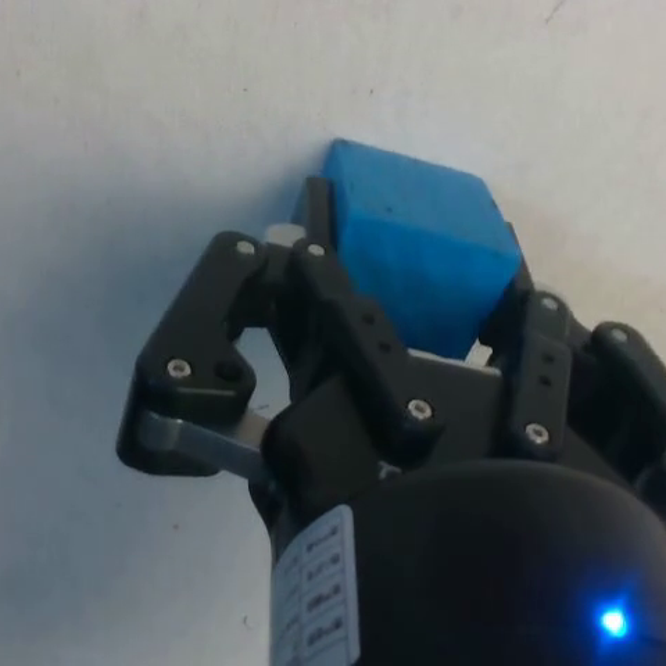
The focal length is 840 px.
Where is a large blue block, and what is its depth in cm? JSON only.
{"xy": [428, 246], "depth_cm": 21.0}
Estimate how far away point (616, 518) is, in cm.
11.8
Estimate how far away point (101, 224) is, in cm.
26.3
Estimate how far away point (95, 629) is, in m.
0.39
